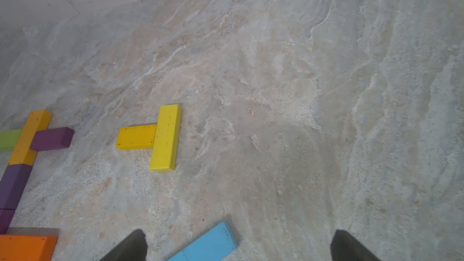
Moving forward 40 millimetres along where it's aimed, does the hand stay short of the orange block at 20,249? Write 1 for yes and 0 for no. 1
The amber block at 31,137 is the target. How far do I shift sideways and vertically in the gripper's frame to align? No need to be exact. left 35 centimetres, down 6 centimetres
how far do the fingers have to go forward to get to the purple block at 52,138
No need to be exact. 20 centimetres
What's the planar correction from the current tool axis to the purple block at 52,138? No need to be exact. left 30 centimetres, down 6 centimetres
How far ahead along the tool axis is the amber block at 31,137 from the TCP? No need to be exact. 21 centimetres
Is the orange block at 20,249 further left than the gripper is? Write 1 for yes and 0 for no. 1
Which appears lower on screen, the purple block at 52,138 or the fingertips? the fingertips
